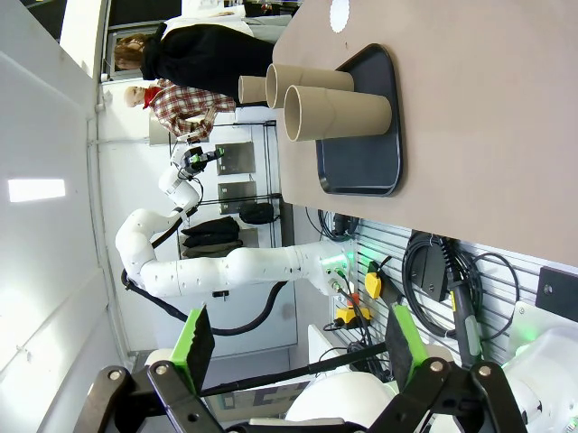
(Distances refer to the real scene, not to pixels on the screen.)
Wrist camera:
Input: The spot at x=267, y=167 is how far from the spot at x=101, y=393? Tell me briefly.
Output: ~4537 mm
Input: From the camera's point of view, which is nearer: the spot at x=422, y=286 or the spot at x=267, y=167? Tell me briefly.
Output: It's the spot at x=422, y=286.
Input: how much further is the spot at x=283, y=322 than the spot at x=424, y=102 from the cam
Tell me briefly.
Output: It's 3925 mm farther away.
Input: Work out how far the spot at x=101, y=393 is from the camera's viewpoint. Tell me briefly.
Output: The spot at x=101, y=393 sits about 84 mm away.
